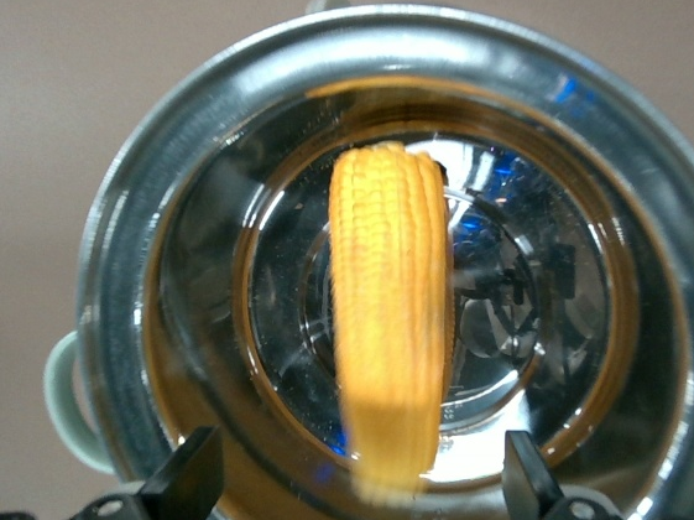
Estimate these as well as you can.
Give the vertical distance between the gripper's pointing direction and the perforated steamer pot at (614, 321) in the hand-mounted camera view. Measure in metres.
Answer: Jog 0.027 m up.
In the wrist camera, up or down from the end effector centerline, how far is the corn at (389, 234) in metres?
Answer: Approximately 0.070 m up.
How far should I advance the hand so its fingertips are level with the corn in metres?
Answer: I'd say 0.022 m.
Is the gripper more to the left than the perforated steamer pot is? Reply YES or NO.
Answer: YES
